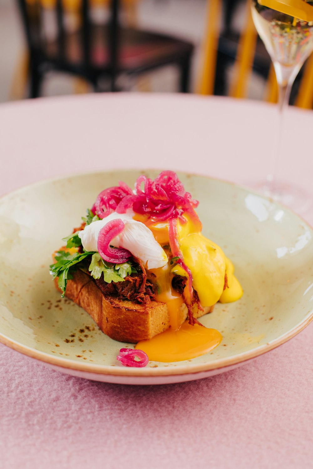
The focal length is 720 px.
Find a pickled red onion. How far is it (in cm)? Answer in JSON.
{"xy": [159, 198], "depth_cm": 54.5}
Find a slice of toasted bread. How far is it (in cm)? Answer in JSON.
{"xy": [122, 311], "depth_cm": 52.0}
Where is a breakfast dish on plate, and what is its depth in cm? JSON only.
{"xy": [147, 270], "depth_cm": 53.0}
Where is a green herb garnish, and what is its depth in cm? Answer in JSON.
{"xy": [66, 266], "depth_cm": 54.0}
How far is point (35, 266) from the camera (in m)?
0.585
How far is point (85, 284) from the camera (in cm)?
54.9
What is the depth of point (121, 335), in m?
0.524
